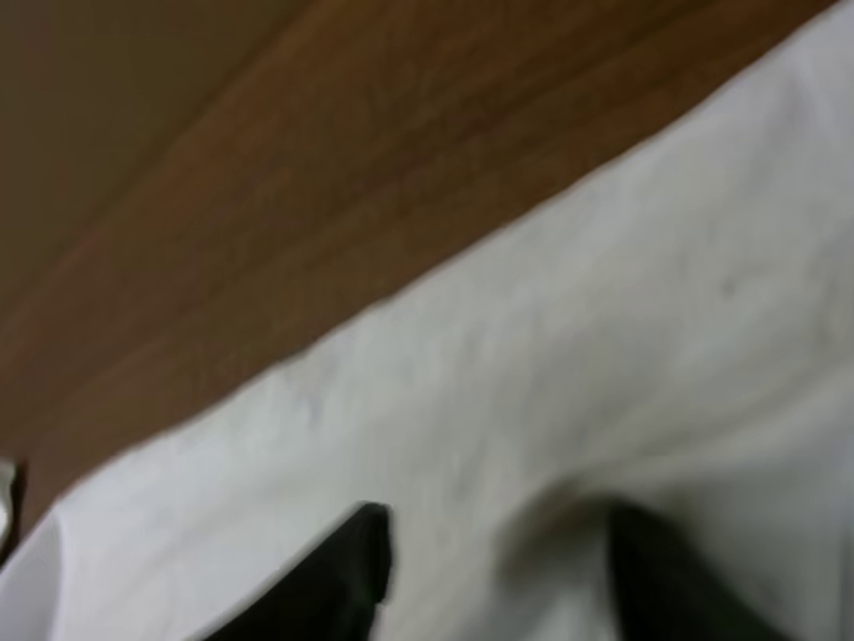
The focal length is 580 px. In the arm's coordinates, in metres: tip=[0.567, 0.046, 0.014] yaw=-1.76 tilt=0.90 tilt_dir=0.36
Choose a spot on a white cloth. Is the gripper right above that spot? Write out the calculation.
White cloth: pixel (753, 344)
Where the gripper would land: (560, 526)
Gap right in the image ≈ 0.039 m
Gap up in the image ≈ 0.030 m
Image right, in the arm's axes = (cos(yaw), sin(yaw)) = (cos(-1.76), sin(-1.76)) = (-0.188, -0.982)
Image up, in the arm's axes = (-sin(yaw), cos(yaw)) = (0.982, -0.188)
Move = gap right × image right + gap up × image up = 0.039 × (-0.188, -0.982) + 0.030 × (0.982, -0.188) = (0.022, -0.044) m
New position = tip + move = (0.567, 0.046) + (0.022, -0.044) = (0.589, 0.002) m
Distance to move = √(0.022² + (-0.044)²) = 0.049 m
Lined up (within 0.02 m)? 0.049 ≥ 0.02, so no
